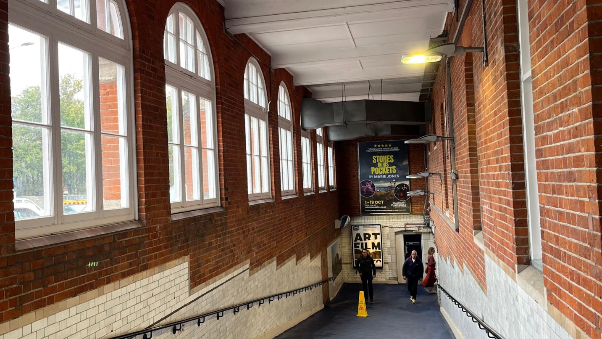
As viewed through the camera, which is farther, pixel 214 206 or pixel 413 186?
pixel 413 186

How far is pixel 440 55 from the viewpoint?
532 centimetres

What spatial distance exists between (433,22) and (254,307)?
4.80 meters

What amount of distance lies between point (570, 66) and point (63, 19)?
3216 millimetres

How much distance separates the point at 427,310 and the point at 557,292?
34.4ft

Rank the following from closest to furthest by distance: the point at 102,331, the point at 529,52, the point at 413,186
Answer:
the point at 529,52 < the point at 102,331 < the point at 413,186

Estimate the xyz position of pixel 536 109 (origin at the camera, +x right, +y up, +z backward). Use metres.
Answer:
(1.27, 0.32, -3.22)

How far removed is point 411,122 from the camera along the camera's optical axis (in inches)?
488

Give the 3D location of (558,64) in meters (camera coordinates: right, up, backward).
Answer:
(1.15, 0.47, -2.68)

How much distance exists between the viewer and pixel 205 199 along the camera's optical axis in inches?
261

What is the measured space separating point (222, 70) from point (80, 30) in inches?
124

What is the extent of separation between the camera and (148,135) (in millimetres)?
5012

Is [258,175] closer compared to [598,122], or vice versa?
[598,122]

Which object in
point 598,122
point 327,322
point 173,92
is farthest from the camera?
point 327,322

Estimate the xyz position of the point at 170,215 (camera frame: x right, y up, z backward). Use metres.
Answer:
(-1.26, -0.45, -5.36)

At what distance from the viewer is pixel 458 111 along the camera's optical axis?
7.20m

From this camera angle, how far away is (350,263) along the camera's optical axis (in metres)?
20.1

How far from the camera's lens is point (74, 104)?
407cm

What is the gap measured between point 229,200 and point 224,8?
8.10 feet

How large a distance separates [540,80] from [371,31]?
19.0 ft

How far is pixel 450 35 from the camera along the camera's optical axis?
25.1ft

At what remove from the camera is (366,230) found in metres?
20.0
